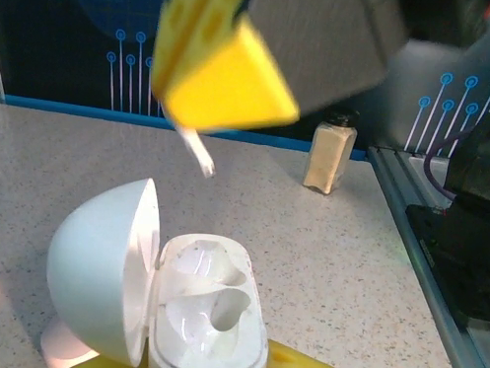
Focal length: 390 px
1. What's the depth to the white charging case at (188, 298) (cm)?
Close to 6.9 cm.
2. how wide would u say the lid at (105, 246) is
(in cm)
1.9 cm
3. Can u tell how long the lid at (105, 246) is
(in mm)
It's about 27 mm long.
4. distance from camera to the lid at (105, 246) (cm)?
Maybe 5.8 cm.
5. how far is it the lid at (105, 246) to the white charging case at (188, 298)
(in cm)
1.9 cm
